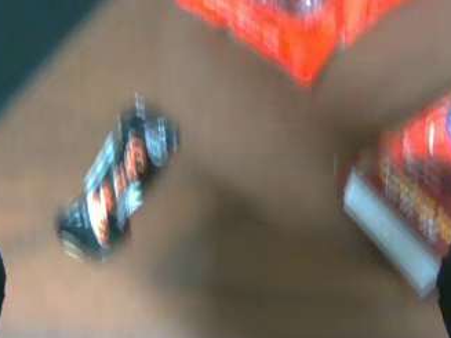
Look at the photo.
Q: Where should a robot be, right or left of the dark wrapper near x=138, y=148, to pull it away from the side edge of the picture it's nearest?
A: right
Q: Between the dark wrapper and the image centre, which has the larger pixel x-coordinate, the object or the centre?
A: the centre
